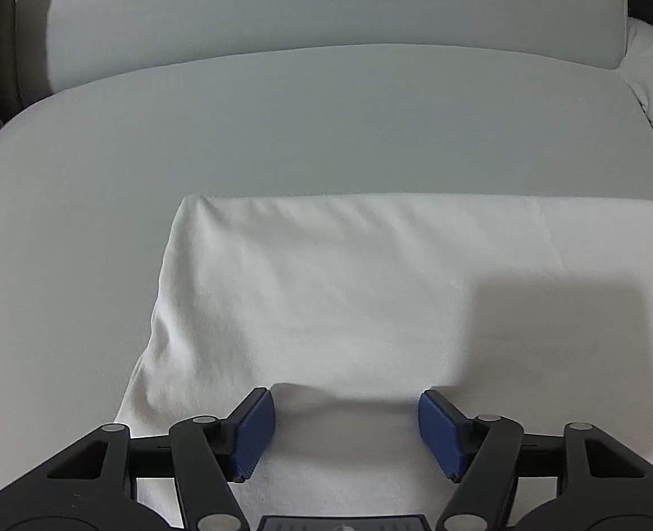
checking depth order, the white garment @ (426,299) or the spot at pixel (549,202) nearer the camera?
the white garment @ (426,299)
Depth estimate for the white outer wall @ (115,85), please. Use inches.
no white outer wall visible
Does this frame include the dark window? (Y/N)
N
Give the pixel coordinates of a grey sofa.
(343,129)
